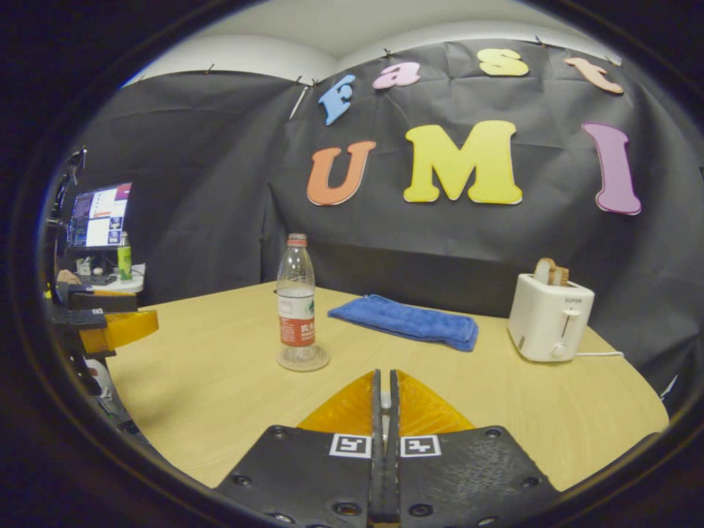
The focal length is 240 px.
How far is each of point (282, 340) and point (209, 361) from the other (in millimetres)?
157

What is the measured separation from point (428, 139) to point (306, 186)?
55.0 cm

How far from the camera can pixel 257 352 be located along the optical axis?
1.263 feet

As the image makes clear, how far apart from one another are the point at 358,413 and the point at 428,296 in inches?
24.44

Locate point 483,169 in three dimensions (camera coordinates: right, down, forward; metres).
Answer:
(0.353, -0.305, 0.525)

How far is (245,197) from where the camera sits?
3.322ft

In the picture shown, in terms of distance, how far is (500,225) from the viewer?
51.4 centimetres

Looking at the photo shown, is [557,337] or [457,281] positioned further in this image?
[457,281]

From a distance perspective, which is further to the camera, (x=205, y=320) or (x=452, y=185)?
(x=452, y=185)

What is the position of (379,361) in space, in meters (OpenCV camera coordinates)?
(0.044, 0.195, 0.379)

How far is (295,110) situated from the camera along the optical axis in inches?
40.99

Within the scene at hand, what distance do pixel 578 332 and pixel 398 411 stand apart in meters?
0.417

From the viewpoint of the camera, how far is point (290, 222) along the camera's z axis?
989 millimetres

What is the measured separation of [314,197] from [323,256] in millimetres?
276

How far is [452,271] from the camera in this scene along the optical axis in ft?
2.005

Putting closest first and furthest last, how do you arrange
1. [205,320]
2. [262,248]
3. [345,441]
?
[345,441] → [205,320] → [262,248]

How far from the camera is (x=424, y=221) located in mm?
653

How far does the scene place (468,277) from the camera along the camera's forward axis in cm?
58.4

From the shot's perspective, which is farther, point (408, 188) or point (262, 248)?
point (262, 248)

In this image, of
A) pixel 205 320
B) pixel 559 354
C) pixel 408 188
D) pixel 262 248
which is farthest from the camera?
pixel 262 248

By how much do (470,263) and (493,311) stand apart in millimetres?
171

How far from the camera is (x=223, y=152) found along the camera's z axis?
0.889m

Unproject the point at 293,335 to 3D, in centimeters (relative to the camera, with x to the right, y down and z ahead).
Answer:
(-9.5, 12.6, 34.7)
